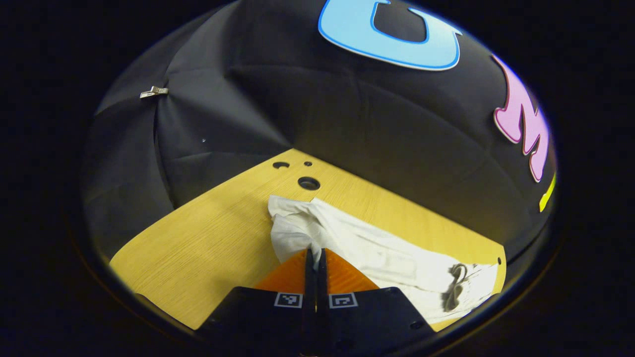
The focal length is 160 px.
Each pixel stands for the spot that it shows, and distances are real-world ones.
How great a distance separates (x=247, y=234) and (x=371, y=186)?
34.3 centimetres

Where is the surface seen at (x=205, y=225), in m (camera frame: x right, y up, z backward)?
(-0.186, -0.083, -0.207)

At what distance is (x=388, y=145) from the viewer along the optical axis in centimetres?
32.5

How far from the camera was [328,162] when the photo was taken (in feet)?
1.55

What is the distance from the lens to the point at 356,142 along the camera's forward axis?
0.36 metres

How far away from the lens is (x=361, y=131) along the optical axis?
1.084 ft

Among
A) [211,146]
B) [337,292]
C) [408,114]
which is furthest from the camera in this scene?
[211,146]

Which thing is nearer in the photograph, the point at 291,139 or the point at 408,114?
the point at 408,114

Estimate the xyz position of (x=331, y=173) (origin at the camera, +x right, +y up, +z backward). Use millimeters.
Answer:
(39, 26, -437)

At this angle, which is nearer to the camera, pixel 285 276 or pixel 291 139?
pixel 285 276

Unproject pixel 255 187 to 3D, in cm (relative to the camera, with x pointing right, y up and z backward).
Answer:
(-13.5, -1.3, -32.4)

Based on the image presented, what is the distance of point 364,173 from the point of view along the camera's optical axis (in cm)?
43.0

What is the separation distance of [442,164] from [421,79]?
0.21 m

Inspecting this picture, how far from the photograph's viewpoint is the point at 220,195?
0.28 metres

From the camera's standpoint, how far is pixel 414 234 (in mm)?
300

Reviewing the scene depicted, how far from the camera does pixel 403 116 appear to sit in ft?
0.84

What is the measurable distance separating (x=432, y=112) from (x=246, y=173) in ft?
1.43

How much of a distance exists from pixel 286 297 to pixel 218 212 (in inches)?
9.49

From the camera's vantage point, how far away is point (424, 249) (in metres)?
0.26

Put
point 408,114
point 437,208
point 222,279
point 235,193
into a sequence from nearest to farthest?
1. point 222,279
2. point 408,114
3. point 235,193
4. point 437,208

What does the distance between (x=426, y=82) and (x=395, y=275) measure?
37.9 centimetres

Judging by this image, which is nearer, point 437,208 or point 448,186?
point 448,186

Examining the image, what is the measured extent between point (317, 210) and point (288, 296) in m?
0.19
